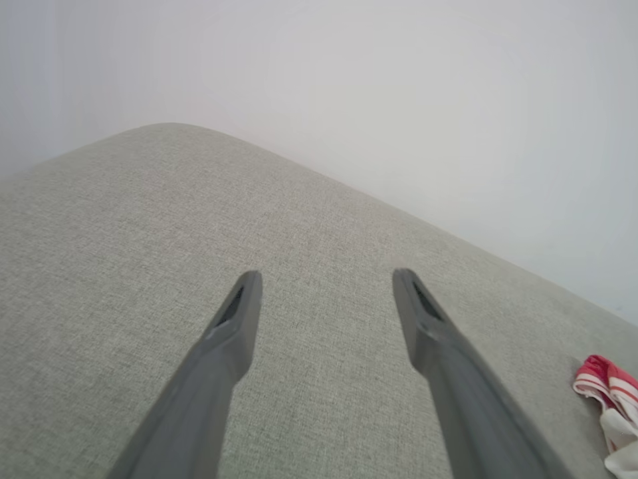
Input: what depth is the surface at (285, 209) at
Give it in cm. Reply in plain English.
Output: Along the camera's viewing axis, the surface at (285, 209) is 33.2 centimetres out.
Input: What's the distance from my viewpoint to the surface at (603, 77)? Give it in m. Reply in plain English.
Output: The surface at (603, 77) is at a depth of 0.458 metres.
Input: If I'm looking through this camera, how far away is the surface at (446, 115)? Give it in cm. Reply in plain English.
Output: The range from the camera to the surface at (446, 115) is 53.2 centimetres.
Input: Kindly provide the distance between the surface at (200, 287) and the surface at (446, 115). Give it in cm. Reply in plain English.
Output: The surface at (446, 115) lies at a distance from the surface at (200, 287) of about 48.7 centimetres.
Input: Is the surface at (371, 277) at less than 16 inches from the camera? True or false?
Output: true
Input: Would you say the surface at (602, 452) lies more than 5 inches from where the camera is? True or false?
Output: true
